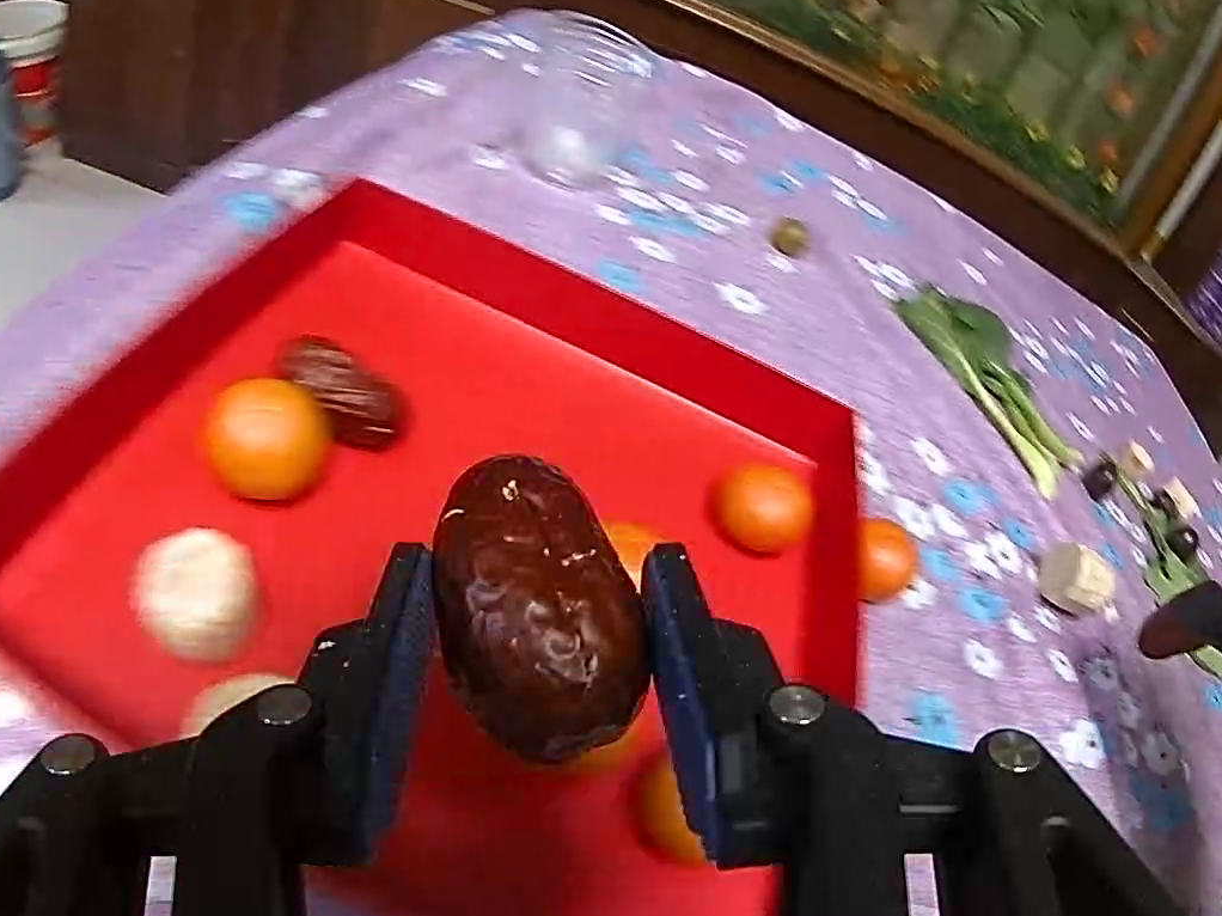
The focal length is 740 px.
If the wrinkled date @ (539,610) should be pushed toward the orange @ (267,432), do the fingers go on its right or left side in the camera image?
right

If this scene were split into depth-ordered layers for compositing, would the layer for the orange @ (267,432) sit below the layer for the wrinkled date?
yes

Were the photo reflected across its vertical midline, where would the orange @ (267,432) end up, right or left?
right

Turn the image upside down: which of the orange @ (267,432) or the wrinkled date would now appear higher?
the wrinkled date

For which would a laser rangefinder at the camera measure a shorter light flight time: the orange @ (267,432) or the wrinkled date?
the wrinkled date

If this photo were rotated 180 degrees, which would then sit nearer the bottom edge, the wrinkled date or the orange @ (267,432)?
the orange

